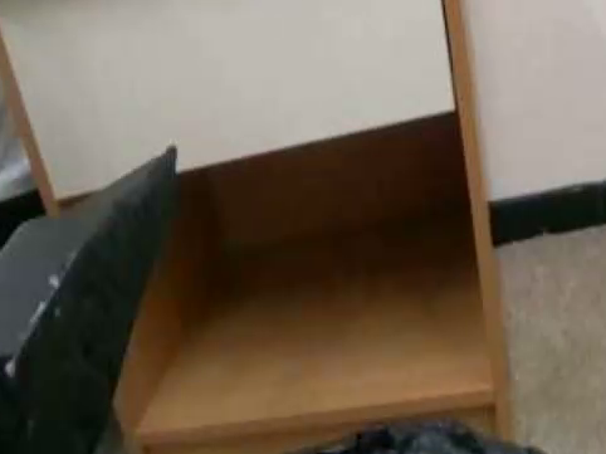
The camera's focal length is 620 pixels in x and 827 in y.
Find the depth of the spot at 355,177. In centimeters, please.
85.6 centimeters
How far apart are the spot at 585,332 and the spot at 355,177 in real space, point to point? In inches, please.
13.3 inches
